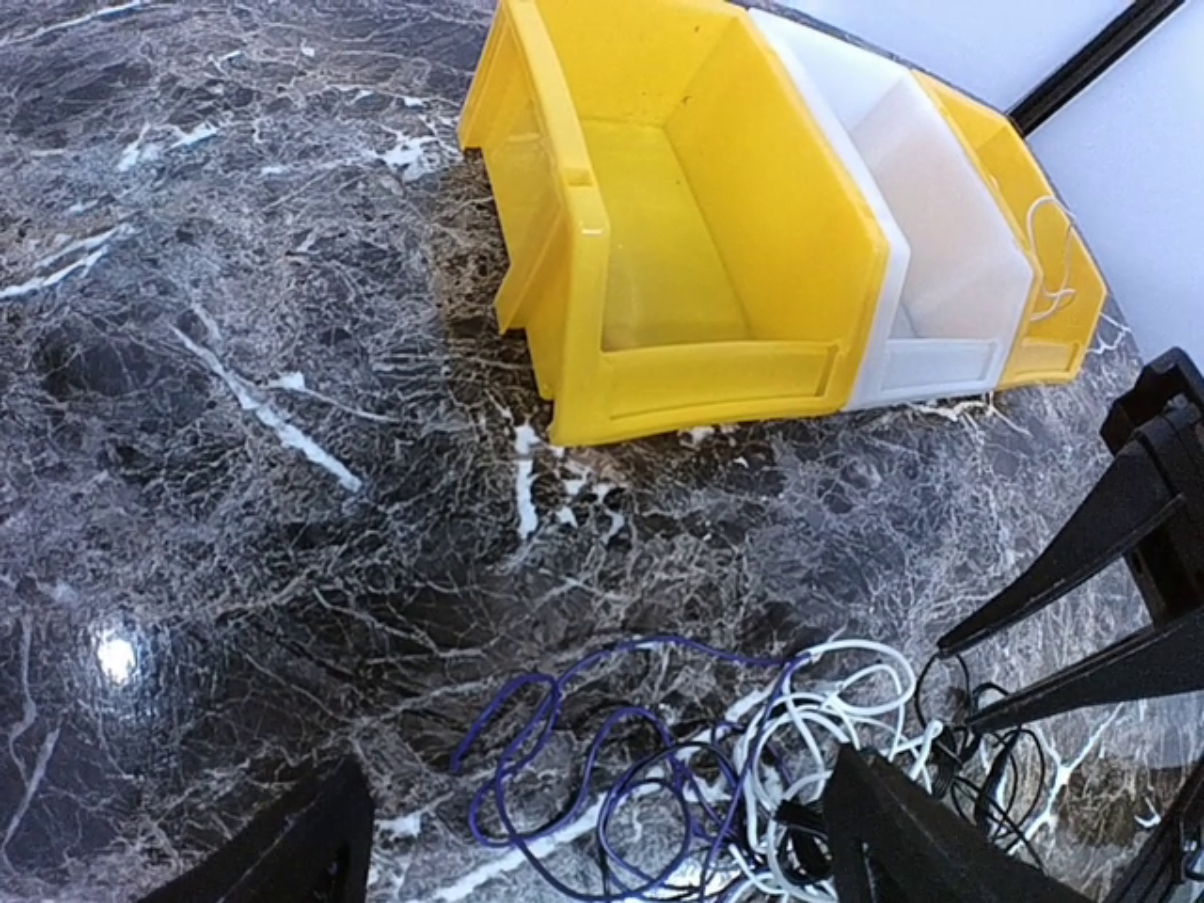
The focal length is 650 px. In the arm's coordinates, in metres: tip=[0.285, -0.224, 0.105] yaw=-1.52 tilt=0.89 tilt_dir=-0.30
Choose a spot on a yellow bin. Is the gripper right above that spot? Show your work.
Yellow bin: pixel (697, 245)
Where the gripper would land: (476, 757)
Offset right in the image ≈ 0.085 m
Offset up in the image ≈ 0.204 m
Image right, in the arm's axes = (cos(yaw), sin(yaw)) = (cos(-1.52), sin(-1.52)) = (0.051, -0.999)
Image up, in the arm's axes = (-sin(yaw), cos(yaw)) = (0.999, 0.051)
Move = offset right × image right + offset up × image up = 0.085 × (0.051, -0.999) + 0.204 × (0.999, 0.051) = (0.208, -0.075) m
New position = tip + move = (0.285, -0.224) + (0.208, -0.075) = (0.493, -0.299) m
Distance to move = √(0.208² + (-0.075)²) = 0.221 m
Lined up (within 0.02 m)? 0.221 ≥ 0.02, so no
